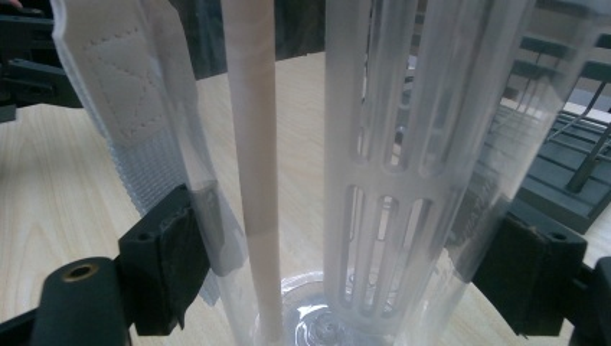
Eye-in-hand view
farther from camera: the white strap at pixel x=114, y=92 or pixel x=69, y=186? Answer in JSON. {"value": "pixel x=69, y=186"}
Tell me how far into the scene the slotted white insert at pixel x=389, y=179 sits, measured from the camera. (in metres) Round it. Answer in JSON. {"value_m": 0.07}
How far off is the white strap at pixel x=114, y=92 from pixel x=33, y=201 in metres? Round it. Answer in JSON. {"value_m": 0.23}
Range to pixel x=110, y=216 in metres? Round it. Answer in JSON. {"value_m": 0.22}
